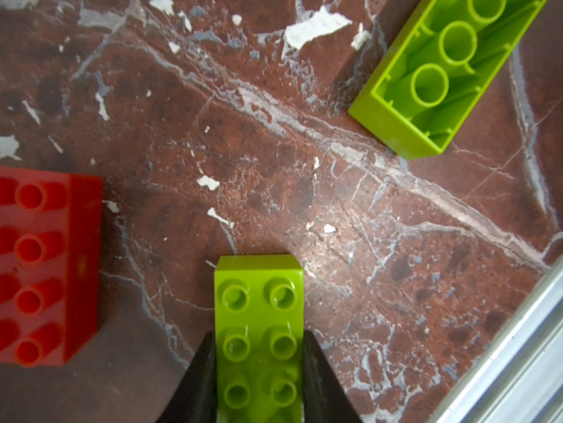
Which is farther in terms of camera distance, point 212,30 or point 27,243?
point 212,30

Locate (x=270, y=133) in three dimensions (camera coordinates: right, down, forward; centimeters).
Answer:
(-0.5, -3.1, 10.0)

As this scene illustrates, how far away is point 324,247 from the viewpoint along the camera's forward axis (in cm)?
10.7

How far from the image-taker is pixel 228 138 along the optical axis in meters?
0.098

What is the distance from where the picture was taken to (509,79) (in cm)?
11.3

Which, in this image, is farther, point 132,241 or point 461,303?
point 461,303

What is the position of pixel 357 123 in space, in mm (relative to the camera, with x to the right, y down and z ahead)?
(32, -35, 105)

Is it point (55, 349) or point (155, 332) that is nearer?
point (55, 349)

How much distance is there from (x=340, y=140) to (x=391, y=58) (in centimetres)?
3.1

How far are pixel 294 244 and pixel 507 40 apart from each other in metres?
0.100

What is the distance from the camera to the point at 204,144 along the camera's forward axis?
9.6 cm

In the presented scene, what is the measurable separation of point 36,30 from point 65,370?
13.1 centimetres

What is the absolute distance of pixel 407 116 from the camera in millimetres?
94

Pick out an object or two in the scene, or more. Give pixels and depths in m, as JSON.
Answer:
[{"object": "lime green brick", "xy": [258, 304], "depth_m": 0.083}, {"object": "red brick", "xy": [29, 263], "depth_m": 0.069}]

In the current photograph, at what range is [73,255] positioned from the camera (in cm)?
7.7

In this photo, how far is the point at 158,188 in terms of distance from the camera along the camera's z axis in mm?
95

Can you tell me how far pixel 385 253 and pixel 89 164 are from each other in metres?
0.132

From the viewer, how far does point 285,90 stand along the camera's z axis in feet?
0.327
